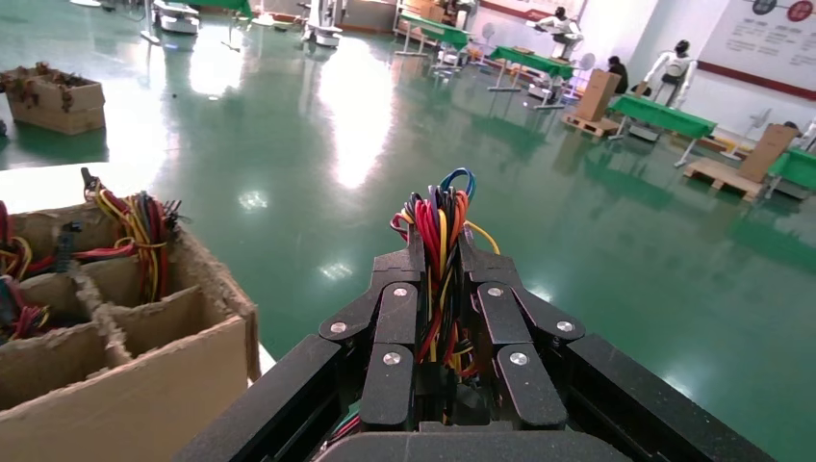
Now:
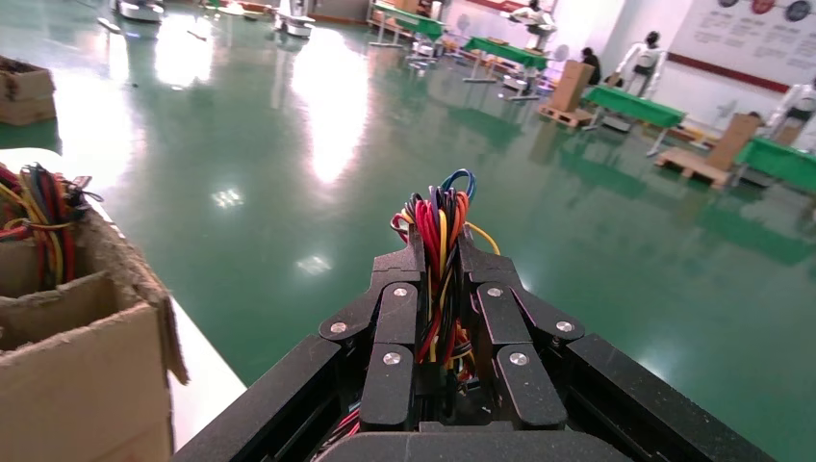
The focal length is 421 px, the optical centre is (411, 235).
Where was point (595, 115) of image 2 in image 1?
[621, 125]
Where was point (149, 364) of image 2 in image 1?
[238, 369]
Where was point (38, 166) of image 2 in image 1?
[144, 194]
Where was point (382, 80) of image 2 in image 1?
[407, 89]
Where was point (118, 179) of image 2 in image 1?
[155, 186]
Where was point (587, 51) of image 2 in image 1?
[614, 60]
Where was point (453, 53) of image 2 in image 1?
[478, 61]
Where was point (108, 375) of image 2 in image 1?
[208, 377]
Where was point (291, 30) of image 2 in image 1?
[319, 40]
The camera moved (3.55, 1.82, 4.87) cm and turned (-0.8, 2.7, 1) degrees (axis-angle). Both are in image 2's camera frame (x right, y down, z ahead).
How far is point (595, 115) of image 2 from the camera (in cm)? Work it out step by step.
In image 1: (621, 125)
Lens distortion: small
With the camera's turn undone = (621, 125) rotated by (0.8, -2.7, -1) degrees = (596, 118)
Disparity in y = 118 - 115 = 3 px, too small to triangulate
Estimated depth ≈ 662.0 cm
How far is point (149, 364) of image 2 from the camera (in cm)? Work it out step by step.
In image 1: (238, 369)
Lens distortion: small
With the camera's turn undone = (238, 369) rotated by (0.8, -2.7, -1) degrees = (218, 368)
Disparity in x = 218 - 149 = 69 px
Pixels from centre = 218 - 411 = -193 px
Depth = (focal length * move right - pixels from centre * move ahead) / disparity = (421 * 3.55 - (-193) * 4.87) / 69 = (1494.55 - (-939.91)) / 69 = 2434.46 / 69 = 35.3 cm
